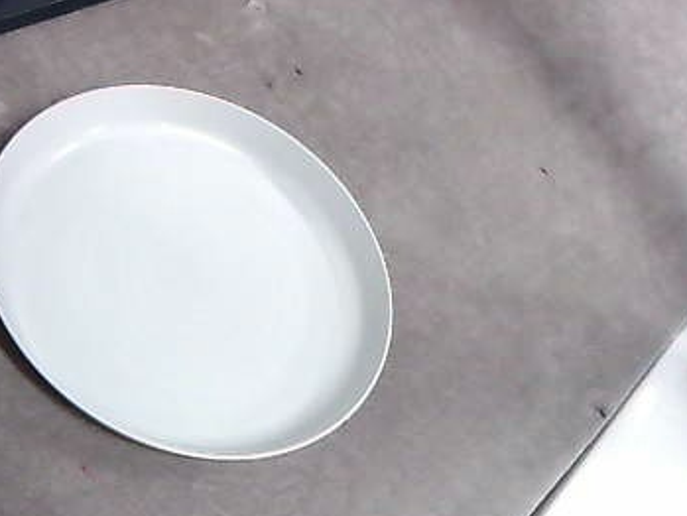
Test: the plate at pixel [182, 268] width greater than 5 in?
yep
Find the distance between the plate at pixel [182, 268] and the camera.
roughly 15.9 in
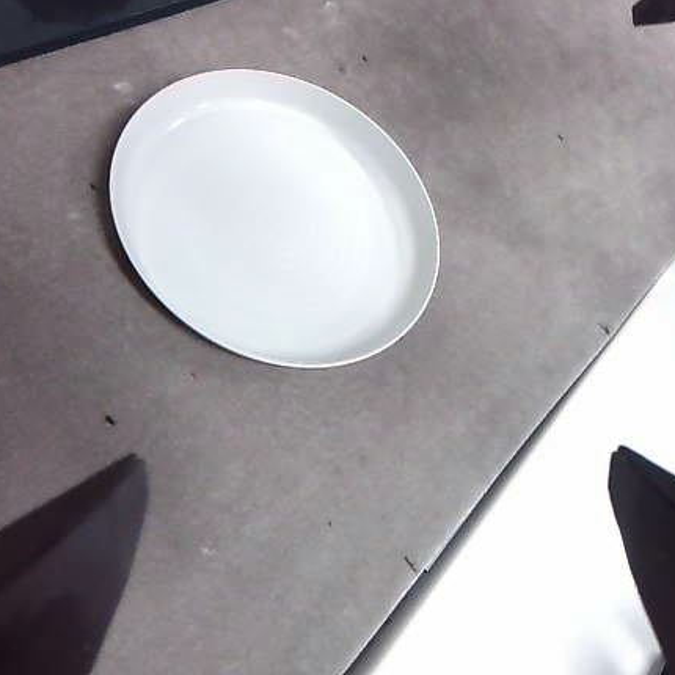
Find the distance between the plate at pixel [277, 220] and the camera.
roughly 15.9 in
